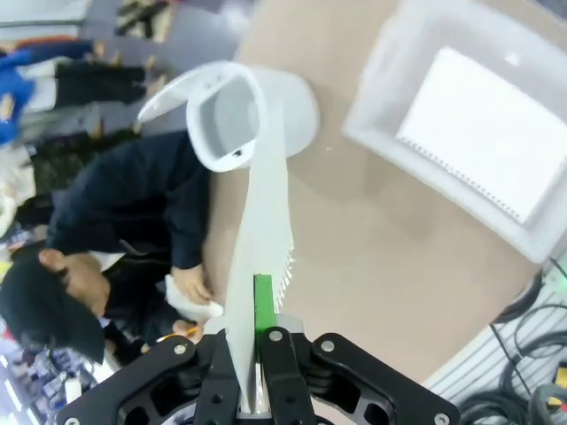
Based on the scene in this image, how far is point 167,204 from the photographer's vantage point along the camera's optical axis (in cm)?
60.8

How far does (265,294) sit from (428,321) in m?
0.425

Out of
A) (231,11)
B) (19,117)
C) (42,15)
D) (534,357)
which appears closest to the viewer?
(534,357)

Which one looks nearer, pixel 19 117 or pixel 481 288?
pixel 481 288

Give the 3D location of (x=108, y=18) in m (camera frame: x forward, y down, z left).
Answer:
(2.234, -1.866, 1.618)

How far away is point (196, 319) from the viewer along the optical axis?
795 mm

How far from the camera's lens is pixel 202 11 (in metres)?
1.644

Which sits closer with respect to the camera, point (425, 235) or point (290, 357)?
point (290, 357)

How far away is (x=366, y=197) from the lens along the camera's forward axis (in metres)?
0.459

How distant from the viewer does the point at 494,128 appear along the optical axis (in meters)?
0.331

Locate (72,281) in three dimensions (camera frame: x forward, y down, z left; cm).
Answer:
(55.0, 12.3, 43.1)

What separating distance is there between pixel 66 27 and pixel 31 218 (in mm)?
2309

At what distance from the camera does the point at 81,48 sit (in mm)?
2188

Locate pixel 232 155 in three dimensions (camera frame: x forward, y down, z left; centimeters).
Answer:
(41.1, -8.5, 6.7)

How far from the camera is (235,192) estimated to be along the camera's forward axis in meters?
0.599

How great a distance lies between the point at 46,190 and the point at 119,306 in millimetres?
1375

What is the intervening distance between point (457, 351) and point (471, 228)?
205 mm

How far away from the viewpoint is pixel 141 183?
0.560 metres

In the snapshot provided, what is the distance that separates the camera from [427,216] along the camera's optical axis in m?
0.415

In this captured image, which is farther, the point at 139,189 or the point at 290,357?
the point at 139,189

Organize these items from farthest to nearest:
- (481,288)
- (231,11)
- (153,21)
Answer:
(153,21)
(231,11)
(481,288)

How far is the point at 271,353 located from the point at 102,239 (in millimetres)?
646

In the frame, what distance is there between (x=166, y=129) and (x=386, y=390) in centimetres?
219.3
